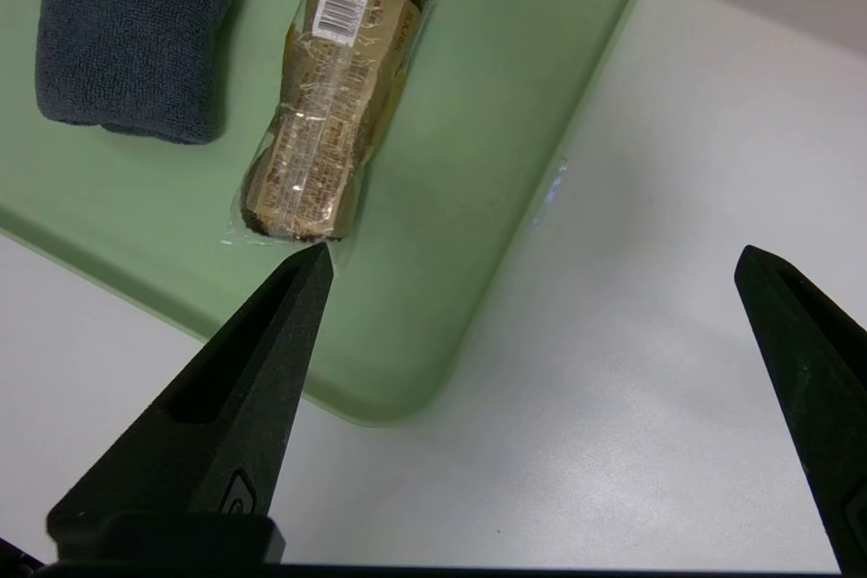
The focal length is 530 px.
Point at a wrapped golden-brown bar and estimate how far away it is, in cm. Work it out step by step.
Location: (322, 128)
Edge pixels: (280, 91), (388, 126)
Size in pixels = √((388 - 280)² + (126 - 91)²) = 114 px
True size ≈ 4.3 cm
Distance from the camera = focal length × true size / size in pixels = 530 × 4.3 / 114 = 20.0 cm
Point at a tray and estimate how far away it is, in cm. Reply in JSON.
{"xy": [464, 193], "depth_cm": 23.1}
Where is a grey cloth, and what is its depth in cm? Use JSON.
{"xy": [130, 62], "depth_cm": 19.9}
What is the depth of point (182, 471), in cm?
6.4
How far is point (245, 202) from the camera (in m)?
0.212
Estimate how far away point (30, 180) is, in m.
0.252
